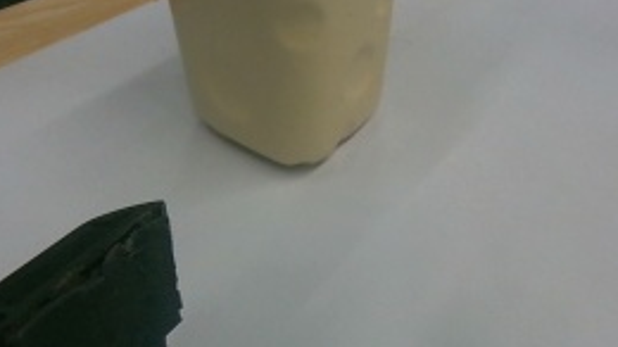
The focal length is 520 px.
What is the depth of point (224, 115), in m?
0.254
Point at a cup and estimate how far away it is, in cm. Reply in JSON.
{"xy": [281, 32], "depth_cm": 20.1}
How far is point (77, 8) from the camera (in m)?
0.382
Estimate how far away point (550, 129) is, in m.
0.308
